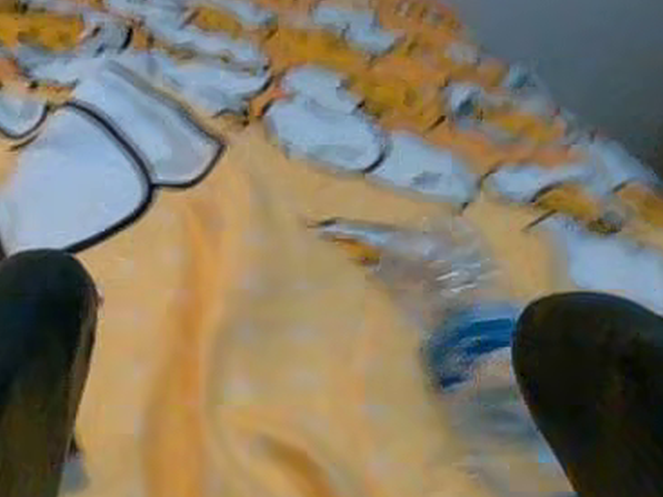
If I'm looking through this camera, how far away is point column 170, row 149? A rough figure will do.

around 38 centimeters

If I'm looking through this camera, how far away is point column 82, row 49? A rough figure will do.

around 62 centimeters

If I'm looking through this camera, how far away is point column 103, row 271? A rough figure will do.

around 32 centimeters

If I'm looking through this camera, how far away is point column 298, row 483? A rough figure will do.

around 26 centimeters

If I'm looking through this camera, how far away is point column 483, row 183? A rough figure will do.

around 63 centimeters

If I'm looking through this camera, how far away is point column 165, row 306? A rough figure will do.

around 31 centimeters

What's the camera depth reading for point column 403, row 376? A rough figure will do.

around 33 centimeters

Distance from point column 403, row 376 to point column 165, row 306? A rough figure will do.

around 11 centimeters

